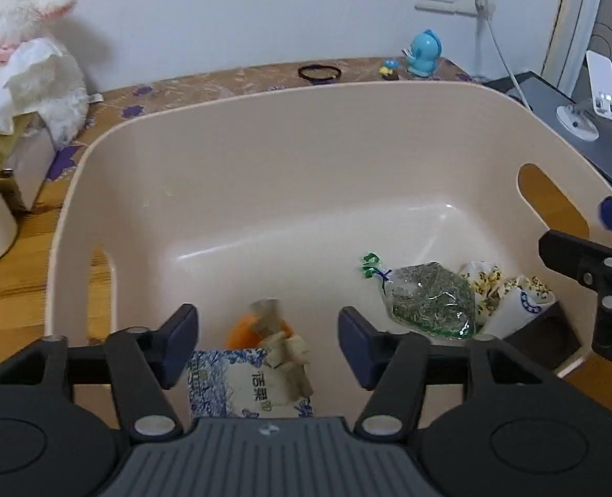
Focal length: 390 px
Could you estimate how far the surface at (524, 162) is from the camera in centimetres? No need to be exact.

Roughly 25 cm

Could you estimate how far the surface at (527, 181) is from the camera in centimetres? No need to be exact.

Roughly 27 cm

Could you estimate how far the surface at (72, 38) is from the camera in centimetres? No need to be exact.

Roughly 38 cm

